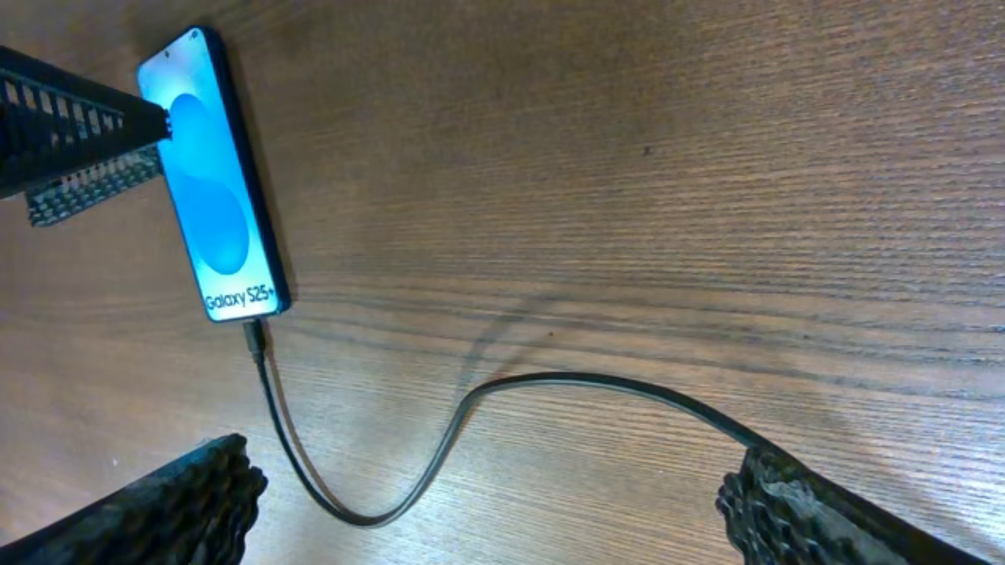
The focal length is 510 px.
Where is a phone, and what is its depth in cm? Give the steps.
Position in the image: (182, 76)
Edge pixels: (174, 42), (248, 316)
Size in the image = √((248 - 174)² + (316 - 42)²) = 284 px
Real size ≈ 15.8 cm
Distance = focal length × real size / size in the image = 510 × 15.8 / 284 = 28.4 cm
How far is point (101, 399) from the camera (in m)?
0.445
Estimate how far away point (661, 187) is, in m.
0.179
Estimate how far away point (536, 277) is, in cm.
21.1
